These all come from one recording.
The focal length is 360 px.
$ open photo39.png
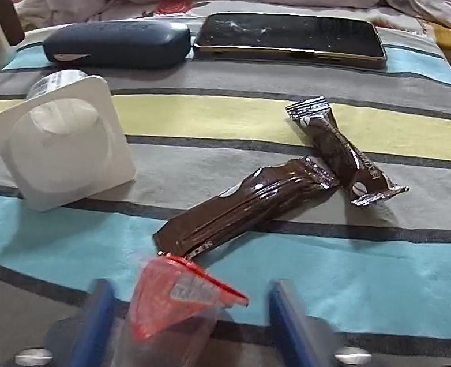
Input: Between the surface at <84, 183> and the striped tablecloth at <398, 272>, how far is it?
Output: Around 6.1 inches
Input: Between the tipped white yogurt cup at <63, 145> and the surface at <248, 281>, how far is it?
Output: Around 4.1 inches
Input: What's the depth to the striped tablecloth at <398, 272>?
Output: Around 5.2 inches
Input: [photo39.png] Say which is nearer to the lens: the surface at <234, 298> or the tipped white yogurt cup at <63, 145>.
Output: The surface at <234, 298>
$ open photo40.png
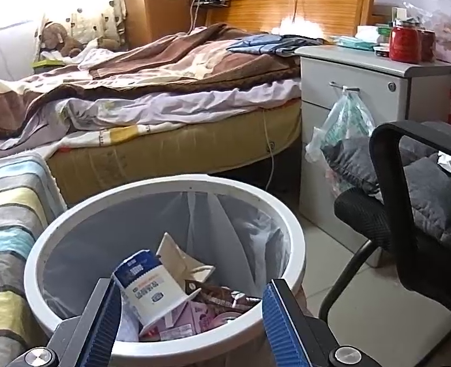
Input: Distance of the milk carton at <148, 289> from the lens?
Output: Around 11.1 inches
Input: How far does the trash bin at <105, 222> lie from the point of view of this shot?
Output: Around 14.3 inches
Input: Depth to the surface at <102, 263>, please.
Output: Around 14.0 inches
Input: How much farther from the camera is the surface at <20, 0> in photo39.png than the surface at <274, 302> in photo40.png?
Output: 23.7 inches
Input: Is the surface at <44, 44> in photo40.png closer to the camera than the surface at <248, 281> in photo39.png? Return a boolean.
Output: False
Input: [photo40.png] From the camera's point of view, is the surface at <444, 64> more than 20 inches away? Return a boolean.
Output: True
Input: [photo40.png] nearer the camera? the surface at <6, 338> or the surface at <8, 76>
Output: The surface at <6, 338>
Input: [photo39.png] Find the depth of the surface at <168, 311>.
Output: Around 4.2 inches
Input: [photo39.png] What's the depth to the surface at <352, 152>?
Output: Around 6.3 inches
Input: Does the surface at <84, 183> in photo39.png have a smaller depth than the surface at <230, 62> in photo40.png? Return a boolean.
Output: True
